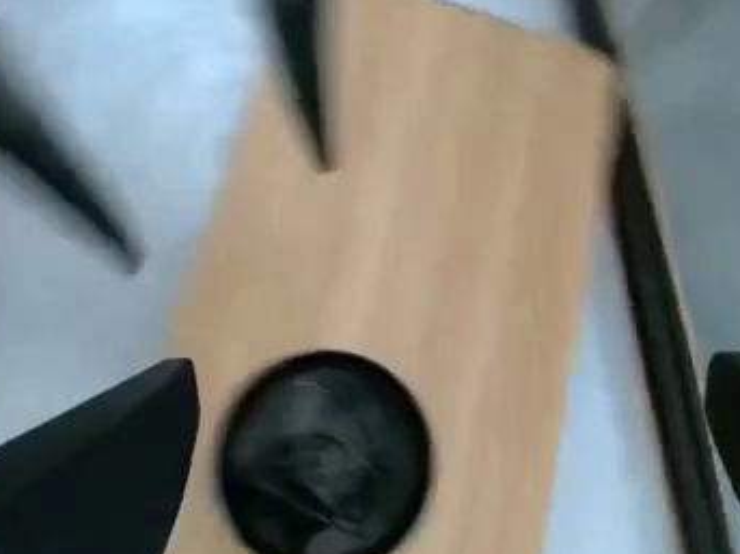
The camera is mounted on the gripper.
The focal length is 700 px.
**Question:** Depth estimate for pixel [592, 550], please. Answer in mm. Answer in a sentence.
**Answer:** The camera's distance to pixel [592, 550] comes out to 378 millimetres.

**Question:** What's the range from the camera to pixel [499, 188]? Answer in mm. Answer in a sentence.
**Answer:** Relative to the camera, pixel [499, 188] sits at a depth of 380 millimetres.

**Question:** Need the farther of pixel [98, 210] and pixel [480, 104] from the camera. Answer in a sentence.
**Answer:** Between pixel [480, 104] and pixel [98, 210], the one that lies farther from the camera is pixel [480, 104].

